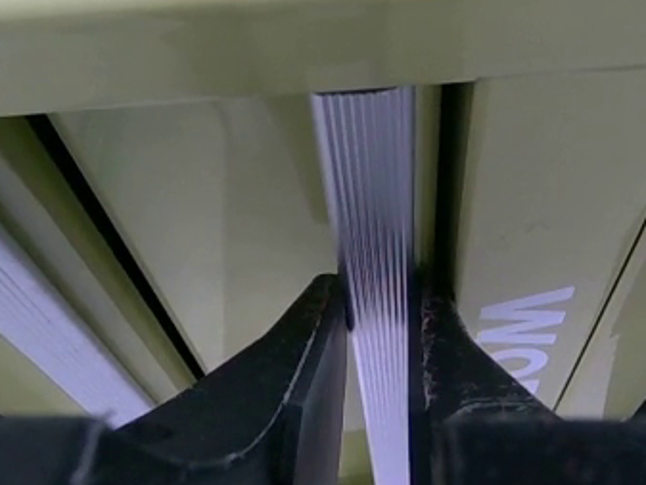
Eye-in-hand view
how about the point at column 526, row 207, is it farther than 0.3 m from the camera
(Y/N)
N
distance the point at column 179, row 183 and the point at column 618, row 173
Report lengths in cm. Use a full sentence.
The direct distance between the point at column 179, row 183 and the point at column 618, row 173 works out to 6.7 cm.
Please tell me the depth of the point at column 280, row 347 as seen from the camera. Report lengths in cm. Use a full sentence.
Along the camera's viewing axis, the point at column 280, row 347 is 10.4 cm out.
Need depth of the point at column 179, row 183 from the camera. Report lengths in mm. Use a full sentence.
Measured from the camera, the point at column 179, row 183 is 121 mm away.
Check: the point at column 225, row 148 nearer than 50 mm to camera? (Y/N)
N
